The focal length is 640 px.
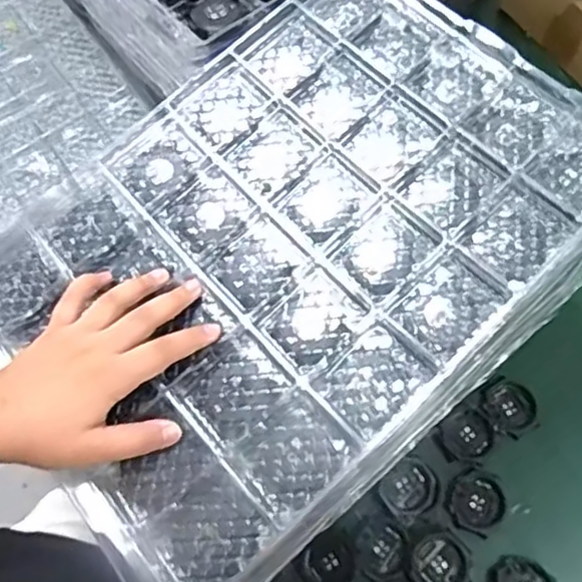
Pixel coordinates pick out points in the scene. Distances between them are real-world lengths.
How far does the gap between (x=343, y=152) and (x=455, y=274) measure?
13.0cm

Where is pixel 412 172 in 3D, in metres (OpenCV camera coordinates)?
(0.091, -0.089, 0.477)

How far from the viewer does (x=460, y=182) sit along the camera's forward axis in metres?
0.470

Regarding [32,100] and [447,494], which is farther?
[32,100]

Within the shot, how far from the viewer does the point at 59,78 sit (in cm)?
77.2

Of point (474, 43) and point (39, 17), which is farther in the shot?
point (39, 17)

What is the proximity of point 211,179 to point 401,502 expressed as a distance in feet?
1.089

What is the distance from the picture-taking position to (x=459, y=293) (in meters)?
0.442

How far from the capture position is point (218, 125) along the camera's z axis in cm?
51.1

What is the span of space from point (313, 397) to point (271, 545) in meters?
0.092

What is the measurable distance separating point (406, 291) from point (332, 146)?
13.0 centimetres

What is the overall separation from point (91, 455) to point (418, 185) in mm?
290

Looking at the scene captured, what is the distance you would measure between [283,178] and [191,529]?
0.253m

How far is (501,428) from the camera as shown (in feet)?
2.012

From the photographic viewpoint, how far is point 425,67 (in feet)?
1.641

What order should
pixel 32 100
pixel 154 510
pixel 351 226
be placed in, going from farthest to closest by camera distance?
1. pixel 32 100
2. pixel 351 226
3. pixel 154 510

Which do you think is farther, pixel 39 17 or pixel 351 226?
pixel 39 17

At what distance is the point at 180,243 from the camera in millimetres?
490

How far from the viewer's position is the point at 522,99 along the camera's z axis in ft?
1.570

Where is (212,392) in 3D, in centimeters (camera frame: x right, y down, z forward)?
(-5.3, 6.8, 44.4)

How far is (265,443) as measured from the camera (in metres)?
0.424

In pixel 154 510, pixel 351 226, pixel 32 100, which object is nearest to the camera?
pixel 154 510

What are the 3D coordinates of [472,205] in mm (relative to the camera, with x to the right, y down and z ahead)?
(132, -62, 461)
